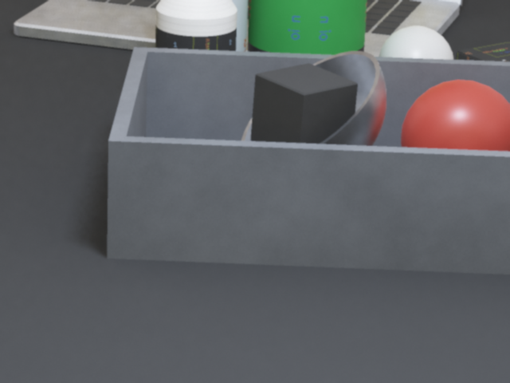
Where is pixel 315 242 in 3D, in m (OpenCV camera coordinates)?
(0.037, 0.030, 1.310)

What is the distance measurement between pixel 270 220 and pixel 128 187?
8.7cm

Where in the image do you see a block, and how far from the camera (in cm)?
[300, 104], 132.4 cm

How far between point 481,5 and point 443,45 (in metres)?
0.305

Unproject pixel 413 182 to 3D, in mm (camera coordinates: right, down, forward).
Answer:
(95, -5, 1296)

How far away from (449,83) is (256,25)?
0.241 m

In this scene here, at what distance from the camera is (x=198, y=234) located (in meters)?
1.311

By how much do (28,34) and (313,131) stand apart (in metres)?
0.482

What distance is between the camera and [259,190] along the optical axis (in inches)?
51.18

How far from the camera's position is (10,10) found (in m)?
1.837

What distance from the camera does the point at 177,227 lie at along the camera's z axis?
4.296 feet

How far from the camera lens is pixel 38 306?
1.245 metres

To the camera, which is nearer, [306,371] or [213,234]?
[306,371]

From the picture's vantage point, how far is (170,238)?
131.2cm

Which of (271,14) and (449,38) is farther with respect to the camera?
(449,38)

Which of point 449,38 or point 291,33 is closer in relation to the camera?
point 291,33

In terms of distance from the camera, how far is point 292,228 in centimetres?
130.8

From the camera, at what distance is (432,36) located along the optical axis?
1610 millimetres
